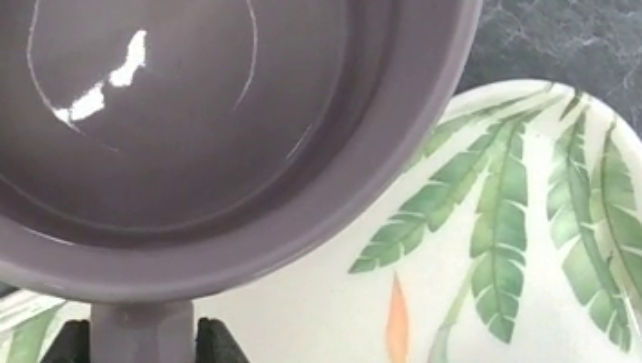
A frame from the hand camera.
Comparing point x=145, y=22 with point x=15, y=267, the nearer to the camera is point x=15, y=267.
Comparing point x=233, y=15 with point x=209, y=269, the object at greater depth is point x=233, y=15.
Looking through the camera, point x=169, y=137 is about 13.0 cm away.
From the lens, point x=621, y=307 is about 25.9 cm away.
